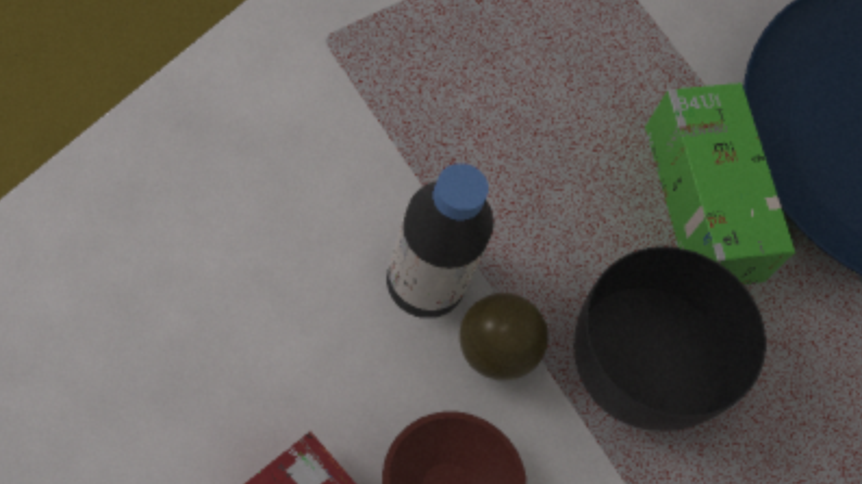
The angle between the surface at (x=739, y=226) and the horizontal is 0 degrees.
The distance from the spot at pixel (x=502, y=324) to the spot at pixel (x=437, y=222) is 3.4 in.
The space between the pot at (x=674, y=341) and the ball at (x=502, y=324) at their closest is 0.7 in.
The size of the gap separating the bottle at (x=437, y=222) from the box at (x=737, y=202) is 6.0 in.
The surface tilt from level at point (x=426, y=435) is 45 degrees.
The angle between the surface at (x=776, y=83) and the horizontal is 20 degrees.
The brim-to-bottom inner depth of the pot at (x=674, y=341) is 2.0 in.
